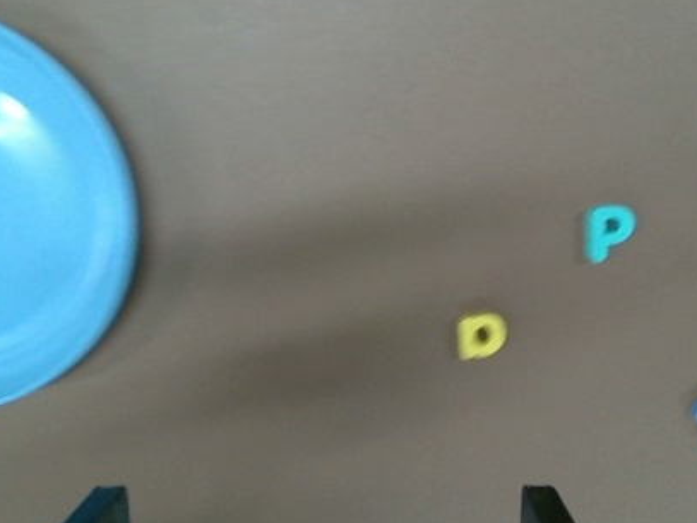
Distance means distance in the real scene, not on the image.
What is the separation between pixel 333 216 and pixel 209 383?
0.375ft

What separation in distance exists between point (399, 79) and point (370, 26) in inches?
1.21

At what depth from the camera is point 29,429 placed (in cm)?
36.4

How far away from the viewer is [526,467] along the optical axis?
1.321 ft

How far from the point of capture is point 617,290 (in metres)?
0.386

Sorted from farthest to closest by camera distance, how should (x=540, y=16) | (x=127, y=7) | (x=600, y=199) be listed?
(x=600, y=199) > (x=540, y=16) > (x=127, y=7)

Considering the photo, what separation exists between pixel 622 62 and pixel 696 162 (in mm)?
74

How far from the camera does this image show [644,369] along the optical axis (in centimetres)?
39.8

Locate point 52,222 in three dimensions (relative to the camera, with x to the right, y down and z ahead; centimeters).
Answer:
(-14.9, -2.0, 33.8)

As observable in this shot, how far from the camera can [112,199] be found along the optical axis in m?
0.330

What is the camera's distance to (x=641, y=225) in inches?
14.92

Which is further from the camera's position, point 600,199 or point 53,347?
point 600,199

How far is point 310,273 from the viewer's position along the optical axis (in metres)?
0.364

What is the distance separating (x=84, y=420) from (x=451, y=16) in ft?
0.960

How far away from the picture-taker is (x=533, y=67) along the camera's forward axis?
353 millimetres

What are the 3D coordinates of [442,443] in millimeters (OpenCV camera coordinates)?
(56, 107, 393)

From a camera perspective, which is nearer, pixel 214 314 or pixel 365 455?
pixel 214 314

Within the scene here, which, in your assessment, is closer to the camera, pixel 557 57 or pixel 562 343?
pixel 557 57

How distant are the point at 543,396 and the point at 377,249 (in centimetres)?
13.7

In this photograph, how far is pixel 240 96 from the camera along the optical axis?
34.0 centimetres

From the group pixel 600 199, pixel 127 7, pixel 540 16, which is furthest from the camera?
pixel 600 199

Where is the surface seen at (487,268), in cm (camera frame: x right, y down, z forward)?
(7.9, 0.4, 37.4)

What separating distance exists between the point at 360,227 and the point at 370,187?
22 mm
